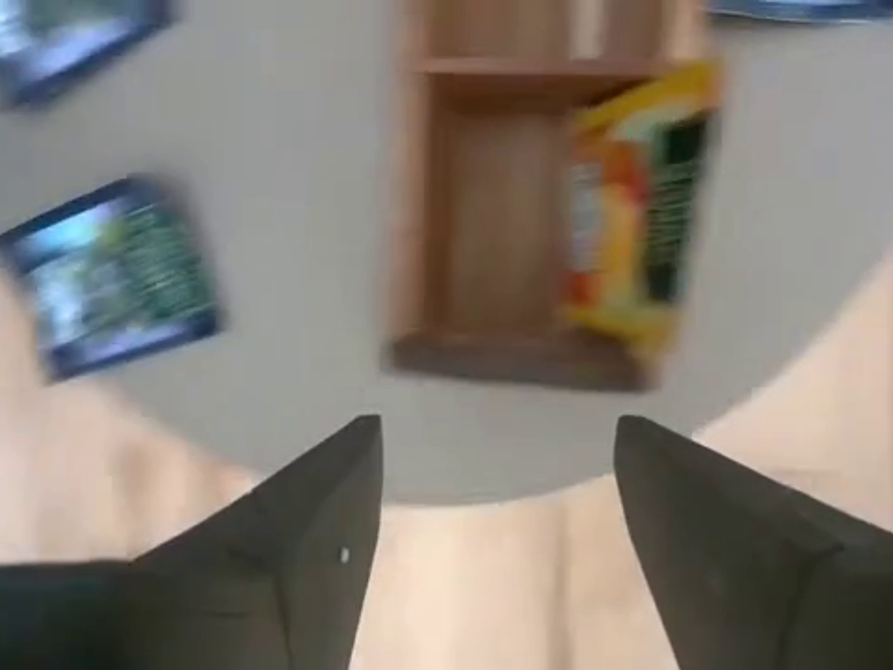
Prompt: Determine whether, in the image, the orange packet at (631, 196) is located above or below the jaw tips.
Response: above

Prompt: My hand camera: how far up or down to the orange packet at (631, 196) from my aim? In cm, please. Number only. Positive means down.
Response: -3.5

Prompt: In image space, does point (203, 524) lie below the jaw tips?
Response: yes

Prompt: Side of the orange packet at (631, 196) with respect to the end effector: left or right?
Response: right

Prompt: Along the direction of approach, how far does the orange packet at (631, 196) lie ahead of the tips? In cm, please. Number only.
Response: 6.5

